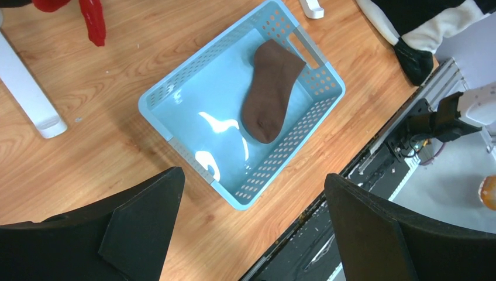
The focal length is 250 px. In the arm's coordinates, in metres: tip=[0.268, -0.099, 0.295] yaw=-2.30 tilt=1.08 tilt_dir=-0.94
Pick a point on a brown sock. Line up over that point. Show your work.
Brown sock: pixel (270, 88)
Going straight down, the gripper lands at: (187, 180)
Error right in the image ≈ 0.136 m
Error up in the image ≈ 0.171 m
Image right, in the arm's axes = (cos(yaw), sin(yaw)) = (cos(-2.30), sin(-2.30)) = (-0.666, -0.746)
Image up, in the arm's axes = (-sin(yaw), cos(yaw)) = (0.746, -0.666)
Move = error right × image right + error up × image up = 0.136 × (-0.666, -0.746) + 0.171 × (0.746, -0.666) = (0.037, -0.215) m
New position = tip + move = (0.268, -0.099) + (0.037, -0.215) = (0.305, -0.314) m
Distance to move = √(0.037² + (-0.215)²) = 0.218 m
Lined up before the move (within 0.02 m)? 0.218 ≥ 0.02, so no
